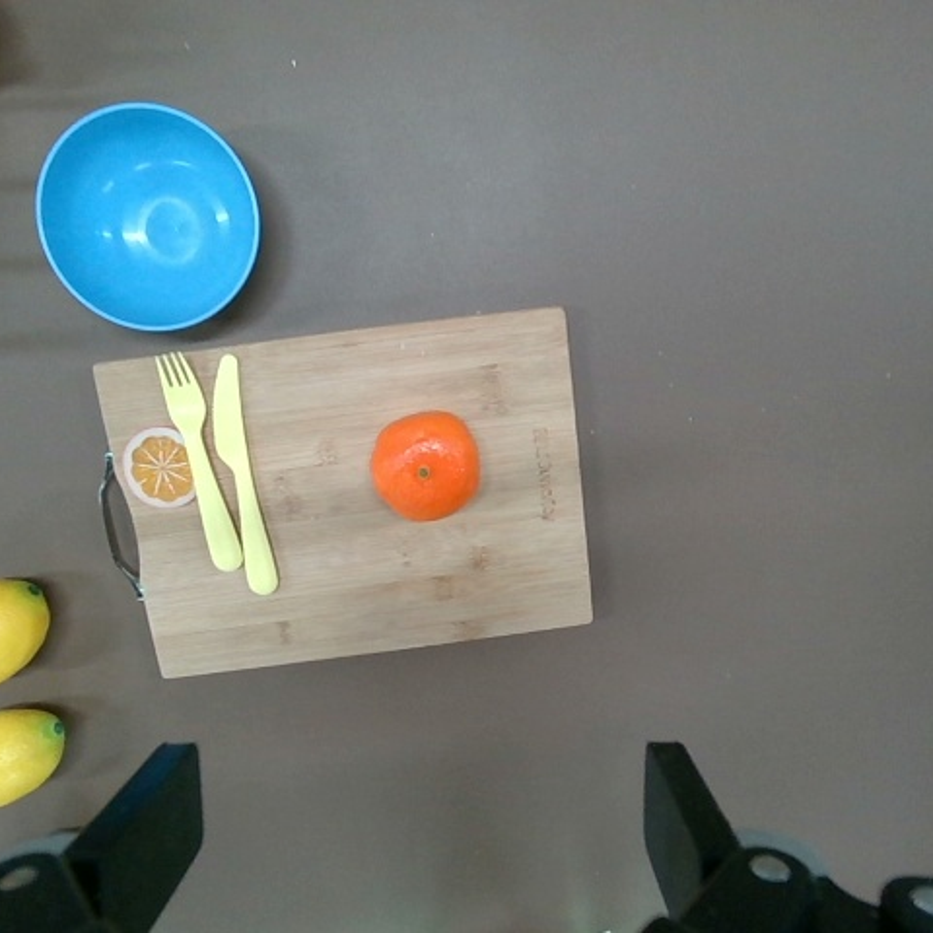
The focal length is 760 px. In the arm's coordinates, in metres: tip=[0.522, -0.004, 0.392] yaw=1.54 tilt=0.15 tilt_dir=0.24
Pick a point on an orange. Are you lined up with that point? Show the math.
Orange: at (424, 457)
Where the gripper would land: (435, 453)
Error right in the image ≈ -0.007 m
Error up in the image ≈ -0.002 m
Image right, in the arm's axes = (cos(yaw), sin(yaw)) = (cos(1.54), sin(1.54)) = (0.031, 1.000)
Image up, in the arm's axes = (-sin(yaw), cos(yaw)) = (-1.000, 0.031)
Move = error right * image right + error up * image up = -0.007 * (0.031, 1.000) + (-0.002) * (-1.000, 0.031) = (0.002, -0.007) m
New position = tip + move = (0.522, -0.004) + (0.002, -0.007) = (0.524, -0.011) m
Length of the move = sqrt(0.002^2 + (-0.007)^2) = 0.007 m
Lined up (within 0.02 m)? 0.007 < 0.02, so yes
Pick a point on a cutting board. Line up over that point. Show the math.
Cutting board: at (374, 582)
Where the gripper would land: (435, 453)
Error right in the image ≈ -0.050 m
Error up in the image ≈ -0.106 m
Image right, in the arm's axes = (cos(yaw), sin(yaw)) = (cos(1.54), sin(1.54)) = (0.031, 1.000)
Image up, in the arm's axes = (-sin(yaw), cos(yaw)) = (-1.000, 0.031)
Move = error right * image right + error up * image up = -0.050 * (0.031, 1.000) + (-0.106) * (-1.000, 0.031) = (0.104, -0.053) m
New position = tip + move = (0.522, -0.004) + (0.104, -0.053) = (0.626, -0.057) m
Length of the move = sqrt(0.104^2 + (-0.053)^2) = 0.117 m
Already lined up (within 0.02 m)? 0.117 >= 0.02, so no
